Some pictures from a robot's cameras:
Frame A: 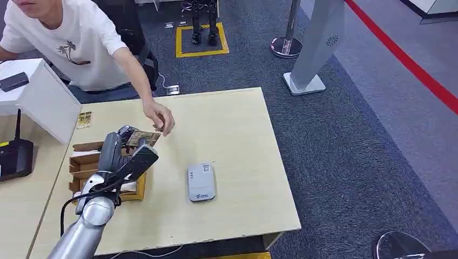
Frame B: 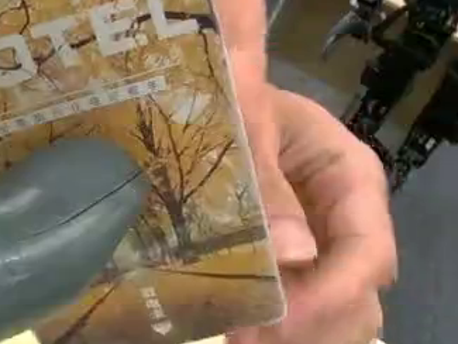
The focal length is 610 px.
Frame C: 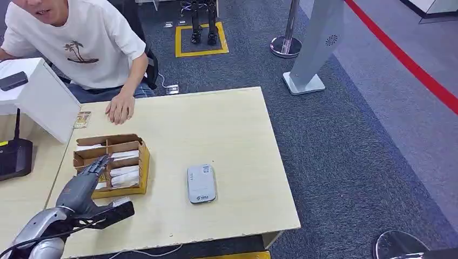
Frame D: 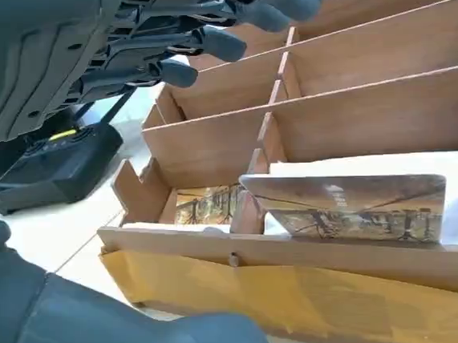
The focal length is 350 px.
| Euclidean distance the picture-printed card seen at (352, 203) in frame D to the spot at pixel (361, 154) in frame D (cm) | 9 |
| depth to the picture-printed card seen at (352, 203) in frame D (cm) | 10 |
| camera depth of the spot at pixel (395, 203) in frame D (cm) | 10 |
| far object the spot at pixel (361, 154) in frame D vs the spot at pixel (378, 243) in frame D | spot at pixel (361, 154) in frame D |
